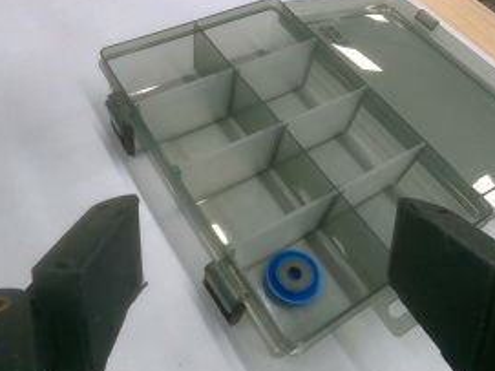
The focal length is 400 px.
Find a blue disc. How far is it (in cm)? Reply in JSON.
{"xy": [293, 280], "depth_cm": 20.0}
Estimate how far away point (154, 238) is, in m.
0.216
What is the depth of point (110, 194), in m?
0.228
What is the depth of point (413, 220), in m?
0.082
